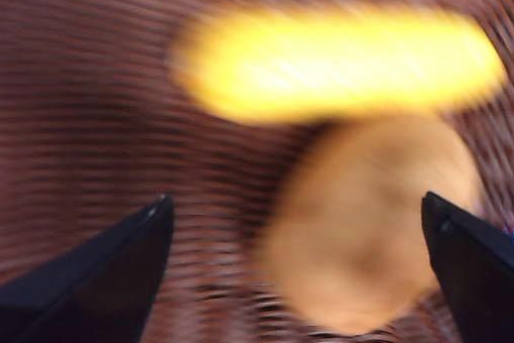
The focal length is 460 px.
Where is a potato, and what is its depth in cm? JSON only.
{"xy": [367, 222], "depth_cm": 17.0}
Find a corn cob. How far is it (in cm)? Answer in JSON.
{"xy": [336, 65], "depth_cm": 16.9}
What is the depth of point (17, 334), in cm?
6.4
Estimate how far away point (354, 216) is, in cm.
17.0
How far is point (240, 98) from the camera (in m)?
0.16
